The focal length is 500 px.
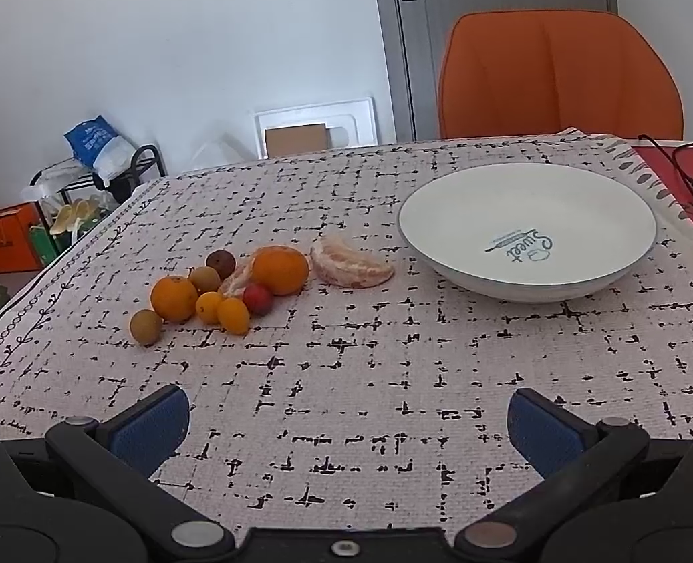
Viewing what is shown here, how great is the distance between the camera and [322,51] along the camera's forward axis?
172.5cm

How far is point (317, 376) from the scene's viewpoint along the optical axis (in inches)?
12.19

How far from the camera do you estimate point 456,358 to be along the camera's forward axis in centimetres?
30.3

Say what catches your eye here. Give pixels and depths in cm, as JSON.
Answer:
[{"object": "dark plum-coloured fruit", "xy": [220, 262], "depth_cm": 42.1}, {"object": "blue printed logo", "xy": [530, 238], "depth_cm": 39.8}, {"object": "orange upholstered chair", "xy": [559, 75], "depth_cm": 82.7}, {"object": "small red fruit", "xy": [256, 298], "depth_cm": 36.8}]

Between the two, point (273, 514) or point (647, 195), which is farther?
point (647, 195)

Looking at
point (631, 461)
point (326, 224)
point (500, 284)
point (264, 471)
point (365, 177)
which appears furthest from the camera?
point (365, 177)

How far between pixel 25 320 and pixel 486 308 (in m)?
0.43

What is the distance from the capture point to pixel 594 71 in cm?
80.0

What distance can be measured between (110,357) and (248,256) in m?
0.16

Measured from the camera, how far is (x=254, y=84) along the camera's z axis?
1824mm

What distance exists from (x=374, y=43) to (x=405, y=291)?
158.0 cm

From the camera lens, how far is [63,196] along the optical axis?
2.05m

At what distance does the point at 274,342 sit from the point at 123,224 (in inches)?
13.91

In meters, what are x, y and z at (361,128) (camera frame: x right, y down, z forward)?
(0.059, -0.583, 1.843)

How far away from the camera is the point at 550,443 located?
99 mm

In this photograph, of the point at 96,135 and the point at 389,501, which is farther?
the point at 96,135

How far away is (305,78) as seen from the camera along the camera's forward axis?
1.79 m

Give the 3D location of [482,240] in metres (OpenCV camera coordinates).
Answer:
(0.114, -0.034, 0.405)
